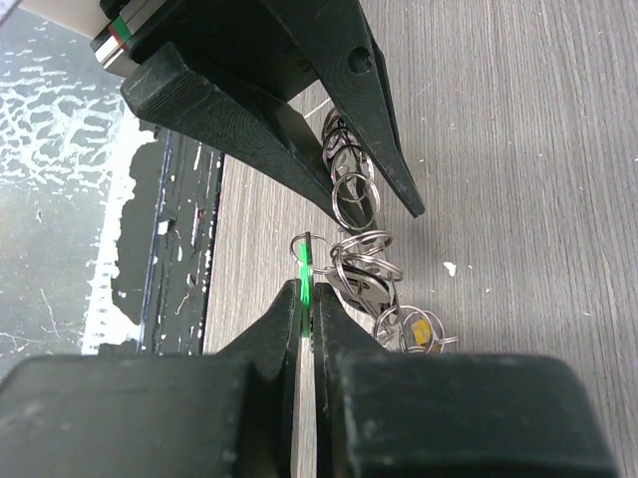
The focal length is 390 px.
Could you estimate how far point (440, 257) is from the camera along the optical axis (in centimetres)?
26.9

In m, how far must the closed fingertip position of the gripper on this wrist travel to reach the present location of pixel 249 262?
0.178

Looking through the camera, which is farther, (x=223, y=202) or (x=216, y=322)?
(x=223, y=202)

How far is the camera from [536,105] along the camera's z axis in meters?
0.270

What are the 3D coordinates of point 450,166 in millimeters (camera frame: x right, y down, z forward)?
(98, -55, 282)

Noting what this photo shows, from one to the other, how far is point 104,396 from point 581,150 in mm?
303

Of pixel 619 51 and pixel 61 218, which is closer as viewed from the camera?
pixel 619 51

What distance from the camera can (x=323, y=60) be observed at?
0.383 feet

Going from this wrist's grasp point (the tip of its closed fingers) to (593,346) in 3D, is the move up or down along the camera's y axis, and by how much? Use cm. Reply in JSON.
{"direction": "down", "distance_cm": 4.3}

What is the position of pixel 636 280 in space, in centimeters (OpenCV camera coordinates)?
(19.0, 2.2, 22.8)

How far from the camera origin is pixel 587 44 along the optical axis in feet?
0.881

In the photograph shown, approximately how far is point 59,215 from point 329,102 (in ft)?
0.999

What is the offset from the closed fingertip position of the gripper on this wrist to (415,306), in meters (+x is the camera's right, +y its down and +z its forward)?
(0.072, 0.025, 0.118)

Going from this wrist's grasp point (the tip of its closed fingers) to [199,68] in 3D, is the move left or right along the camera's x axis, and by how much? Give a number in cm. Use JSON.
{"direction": "left", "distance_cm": 3.0}

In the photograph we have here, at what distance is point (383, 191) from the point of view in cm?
29.5

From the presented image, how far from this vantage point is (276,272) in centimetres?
31.0

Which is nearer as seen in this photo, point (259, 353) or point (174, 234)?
point (259, 353)

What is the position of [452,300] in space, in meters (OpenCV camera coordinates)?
(0.092, 0.038, 0.260)

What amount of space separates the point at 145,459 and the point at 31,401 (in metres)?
0.011

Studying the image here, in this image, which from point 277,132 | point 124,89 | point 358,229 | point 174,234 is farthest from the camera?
point 174,234

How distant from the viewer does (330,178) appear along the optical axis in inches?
6.33

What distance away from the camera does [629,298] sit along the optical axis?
22.7 cm

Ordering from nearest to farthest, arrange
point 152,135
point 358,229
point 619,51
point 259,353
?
point 259,353
point 358,229
point 619,51
point 152,135

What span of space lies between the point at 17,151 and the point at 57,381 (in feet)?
1.804

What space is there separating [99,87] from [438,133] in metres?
0.373

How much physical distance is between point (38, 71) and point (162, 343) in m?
0.397

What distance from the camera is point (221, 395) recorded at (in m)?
0.041
